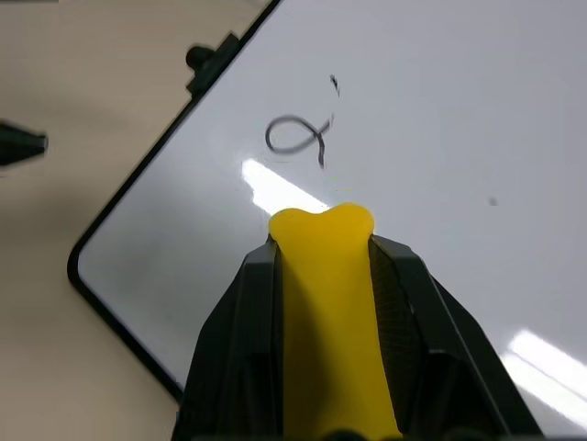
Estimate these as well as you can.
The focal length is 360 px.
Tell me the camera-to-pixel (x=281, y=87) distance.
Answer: 148mm
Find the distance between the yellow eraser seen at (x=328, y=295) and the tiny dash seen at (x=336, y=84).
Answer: 89mm
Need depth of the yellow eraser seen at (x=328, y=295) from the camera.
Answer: 92mm
